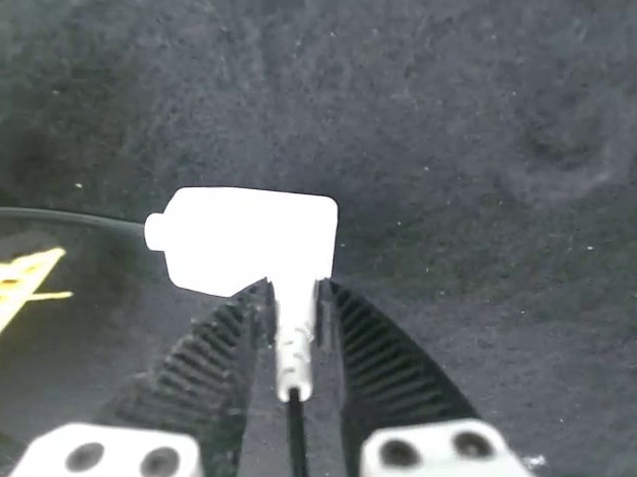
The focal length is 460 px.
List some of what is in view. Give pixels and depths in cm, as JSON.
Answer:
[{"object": "white plug", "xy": [295, 335], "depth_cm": 12.0}, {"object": "white socket block", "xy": [244, 240], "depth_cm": 14.0}]

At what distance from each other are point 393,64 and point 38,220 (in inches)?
4.83

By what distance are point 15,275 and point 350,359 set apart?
79 mm

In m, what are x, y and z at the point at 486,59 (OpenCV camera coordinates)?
(0.040, -0.043, 0.111)

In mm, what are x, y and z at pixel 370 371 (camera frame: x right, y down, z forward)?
(11, 27, 95)

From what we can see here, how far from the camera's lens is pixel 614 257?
0.14 metres

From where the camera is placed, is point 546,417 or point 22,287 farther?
point 546,417

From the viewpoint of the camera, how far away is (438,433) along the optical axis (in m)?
0.08

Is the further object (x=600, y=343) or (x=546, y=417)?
(x=546, y=417)

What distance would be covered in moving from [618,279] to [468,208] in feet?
0.18

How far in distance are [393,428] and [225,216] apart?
8.2 centimetres

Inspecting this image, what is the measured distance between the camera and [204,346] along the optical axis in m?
0.10

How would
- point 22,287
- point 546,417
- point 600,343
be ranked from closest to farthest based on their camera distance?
point 22,287, point 600,343, point 546,417

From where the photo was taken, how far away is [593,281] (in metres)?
0.15

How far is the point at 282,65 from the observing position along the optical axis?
0.12 metres

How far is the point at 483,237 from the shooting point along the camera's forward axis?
14.0cm

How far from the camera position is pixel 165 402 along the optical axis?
0.09m

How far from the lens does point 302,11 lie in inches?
4.25
